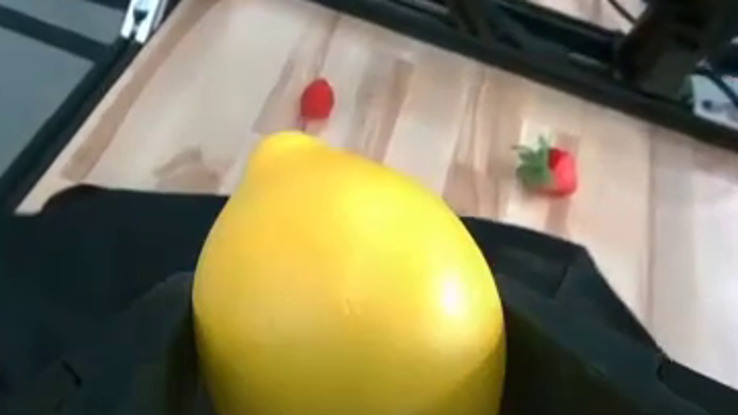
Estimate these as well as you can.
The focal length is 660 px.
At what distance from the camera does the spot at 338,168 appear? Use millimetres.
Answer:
95mm
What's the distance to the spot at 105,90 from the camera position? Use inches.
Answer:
17in
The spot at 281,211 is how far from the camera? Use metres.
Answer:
0.09m
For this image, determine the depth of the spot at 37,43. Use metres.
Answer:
1.54m
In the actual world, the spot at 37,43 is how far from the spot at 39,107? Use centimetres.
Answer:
22cm
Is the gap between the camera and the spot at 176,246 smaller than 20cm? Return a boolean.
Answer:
false
